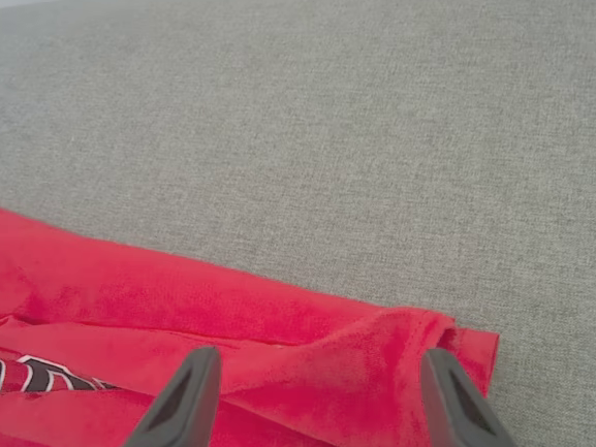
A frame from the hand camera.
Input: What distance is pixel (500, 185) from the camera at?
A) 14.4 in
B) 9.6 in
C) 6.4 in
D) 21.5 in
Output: B) 9.6 in
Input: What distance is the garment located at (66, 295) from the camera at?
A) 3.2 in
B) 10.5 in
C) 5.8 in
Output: B) 10.5 in
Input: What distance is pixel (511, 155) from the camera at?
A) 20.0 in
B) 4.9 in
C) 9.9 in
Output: C) 9.9 in
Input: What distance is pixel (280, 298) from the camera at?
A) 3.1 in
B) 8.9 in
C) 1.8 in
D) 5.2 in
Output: B) 8.9 in
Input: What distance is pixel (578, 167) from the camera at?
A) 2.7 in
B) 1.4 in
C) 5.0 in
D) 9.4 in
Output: D) 9.4 in
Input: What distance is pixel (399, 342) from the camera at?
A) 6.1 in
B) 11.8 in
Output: A) 6.1 in
